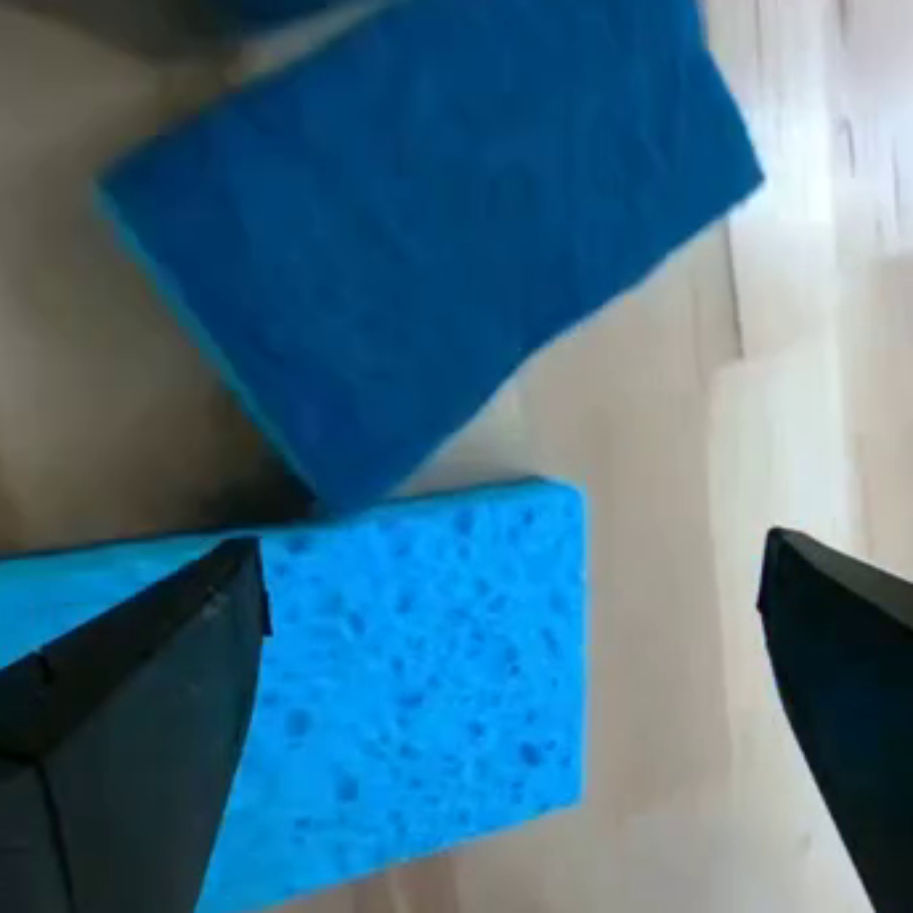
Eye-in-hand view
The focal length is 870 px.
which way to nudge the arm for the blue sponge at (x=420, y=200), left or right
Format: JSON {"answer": "left"}
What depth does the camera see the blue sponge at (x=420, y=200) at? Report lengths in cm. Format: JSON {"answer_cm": 13.7}
